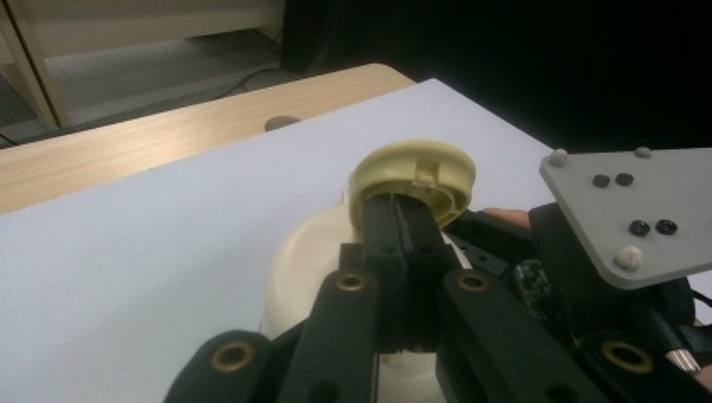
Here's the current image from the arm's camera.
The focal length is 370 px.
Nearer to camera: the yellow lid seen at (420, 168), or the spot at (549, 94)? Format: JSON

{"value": "yellow lid seen at (420, 168)"}

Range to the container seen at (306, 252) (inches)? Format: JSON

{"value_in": 4.8}

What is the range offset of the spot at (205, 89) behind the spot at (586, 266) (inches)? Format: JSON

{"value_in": 56.5}

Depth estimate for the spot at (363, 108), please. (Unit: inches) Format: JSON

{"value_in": 17.2}

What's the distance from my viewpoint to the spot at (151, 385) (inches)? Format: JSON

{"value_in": 7.5}

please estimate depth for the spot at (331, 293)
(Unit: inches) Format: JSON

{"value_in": 2.7}

